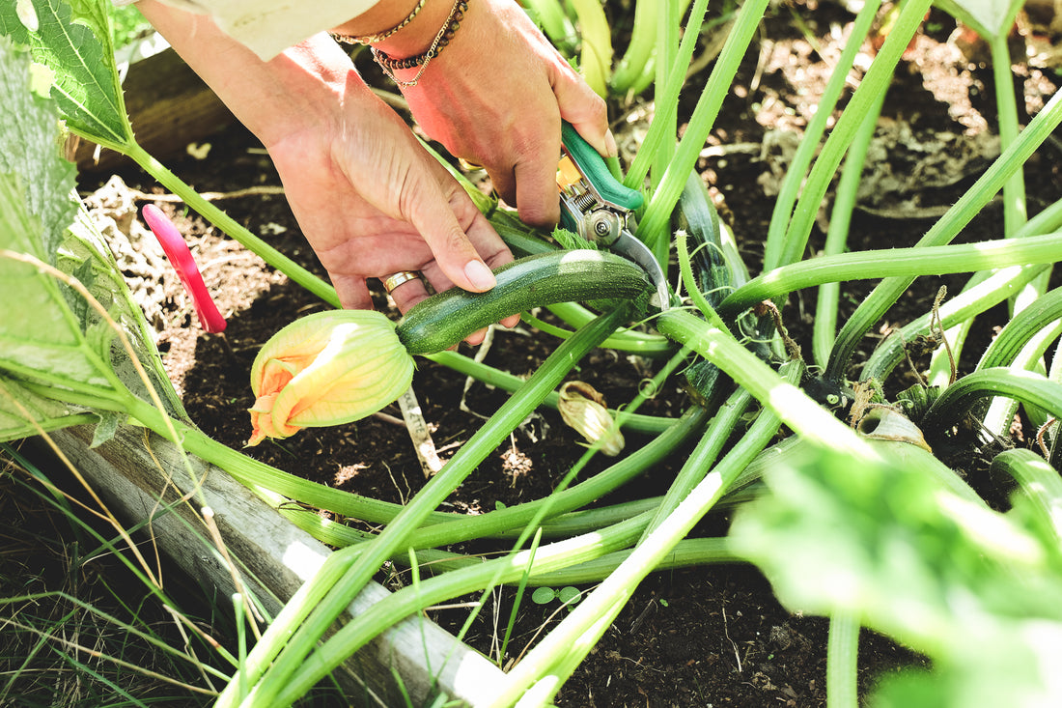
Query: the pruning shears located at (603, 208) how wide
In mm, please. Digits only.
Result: 54
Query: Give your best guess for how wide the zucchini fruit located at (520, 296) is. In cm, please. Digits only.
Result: 3.1
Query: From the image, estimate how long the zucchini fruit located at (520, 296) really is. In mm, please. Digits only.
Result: 157
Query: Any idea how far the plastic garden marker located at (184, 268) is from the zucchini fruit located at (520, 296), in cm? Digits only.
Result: 27.3
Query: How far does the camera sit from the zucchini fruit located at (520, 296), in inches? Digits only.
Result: 27.2
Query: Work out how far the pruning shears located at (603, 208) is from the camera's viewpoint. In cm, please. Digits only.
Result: 75.2
